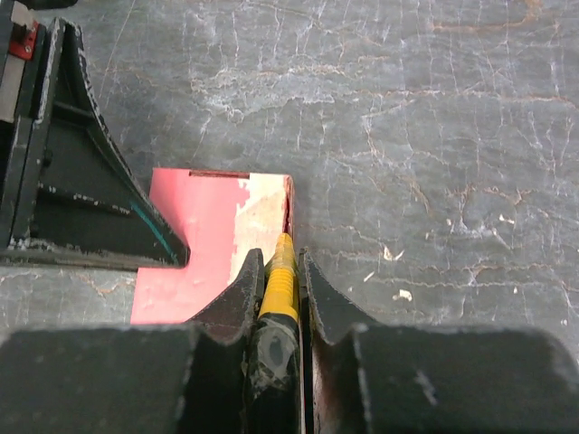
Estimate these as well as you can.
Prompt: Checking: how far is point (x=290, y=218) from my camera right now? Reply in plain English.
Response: As far as I can tell, point (x=290, y=218) is 203 millimeters from the camera.

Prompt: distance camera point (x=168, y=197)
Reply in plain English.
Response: As far as I can tell, point (x=168, y=197) is 198 millimeters from the camera.

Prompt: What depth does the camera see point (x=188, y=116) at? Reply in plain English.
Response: The range from the camera to point (x=188, y=116) is 234 millimeters.

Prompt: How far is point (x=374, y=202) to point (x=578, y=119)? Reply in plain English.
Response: From point (x=374, y=202) to point (x=578, y=119) it is 139 millimeters.

